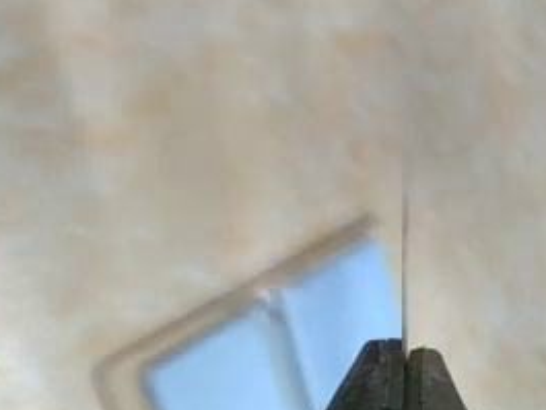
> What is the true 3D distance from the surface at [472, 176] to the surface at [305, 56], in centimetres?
13.5 cm
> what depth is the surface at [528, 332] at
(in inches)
20.2 in
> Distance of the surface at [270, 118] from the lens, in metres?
0.374 m
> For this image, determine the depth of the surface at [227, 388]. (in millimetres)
347 mm
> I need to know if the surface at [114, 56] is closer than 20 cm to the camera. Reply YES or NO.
NO
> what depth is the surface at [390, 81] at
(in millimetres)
429 mm
